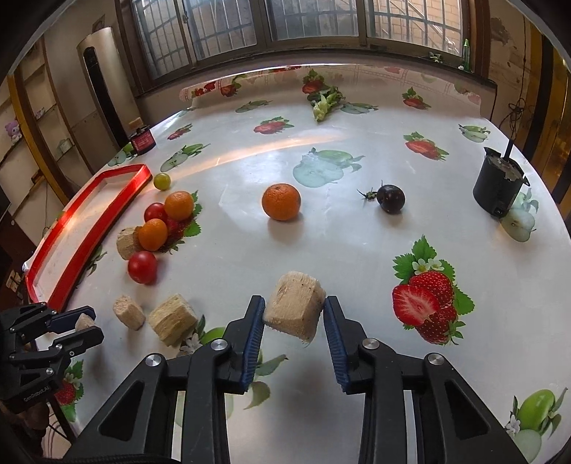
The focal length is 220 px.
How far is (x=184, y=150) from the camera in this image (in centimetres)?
38.8

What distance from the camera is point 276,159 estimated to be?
295 mm

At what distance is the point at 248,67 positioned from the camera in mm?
1162

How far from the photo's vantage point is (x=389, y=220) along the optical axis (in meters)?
0.197

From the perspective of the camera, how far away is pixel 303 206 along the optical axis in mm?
226

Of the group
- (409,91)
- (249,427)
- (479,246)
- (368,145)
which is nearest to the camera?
(249,427)

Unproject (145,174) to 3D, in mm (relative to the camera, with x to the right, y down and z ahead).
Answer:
(-235, -99, 315)

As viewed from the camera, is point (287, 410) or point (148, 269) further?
point (148, 269)

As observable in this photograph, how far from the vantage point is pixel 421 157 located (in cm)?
26.5

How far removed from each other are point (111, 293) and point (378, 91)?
66.4cm

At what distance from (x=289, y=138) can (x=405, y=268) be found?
26.4 centimetres

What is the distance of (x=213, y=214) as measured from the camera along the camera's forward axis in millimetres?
239

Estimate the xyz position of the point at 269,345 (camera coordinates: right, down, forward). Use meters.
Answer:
(-0.012, 0.078, 0.140)

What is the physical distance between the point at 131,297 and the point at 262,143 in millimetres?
284

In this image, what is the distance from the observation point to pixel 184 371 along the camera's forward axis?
64 millimetres

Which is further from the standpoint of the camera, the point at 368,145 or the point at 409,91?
the point at 409,91

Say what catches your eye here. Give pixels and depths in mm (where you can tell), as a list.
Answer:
- dark plum [391,198]: 190 mm
- black cup [500,190]
- bigger beige chunk [295,309]: 104 mm

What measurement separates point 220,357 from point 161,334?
0.317 ft
